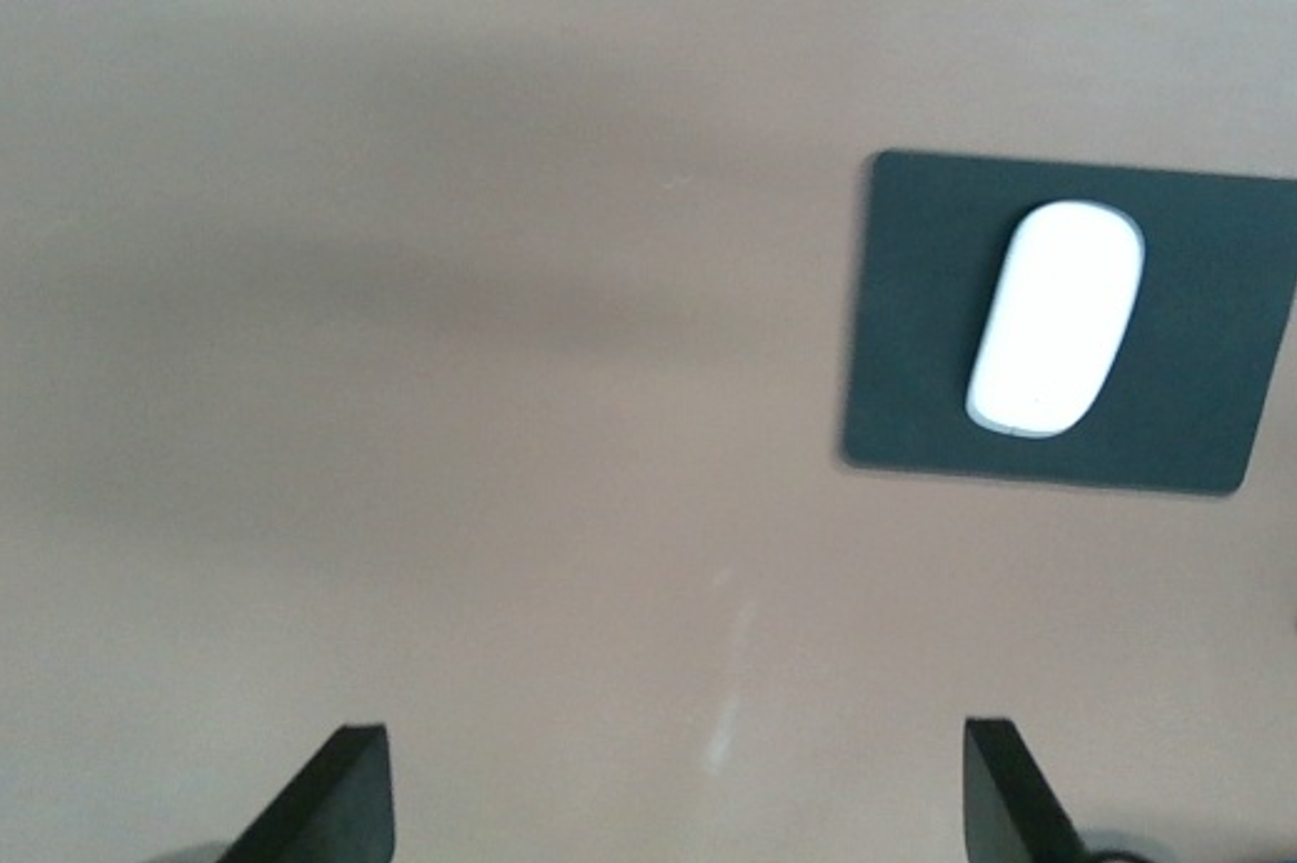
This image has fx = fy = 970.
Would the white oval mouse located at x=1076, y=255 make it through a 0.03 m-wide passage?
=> No
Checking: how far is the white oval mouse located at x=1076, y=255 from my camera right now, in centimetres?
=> 43.6 cm
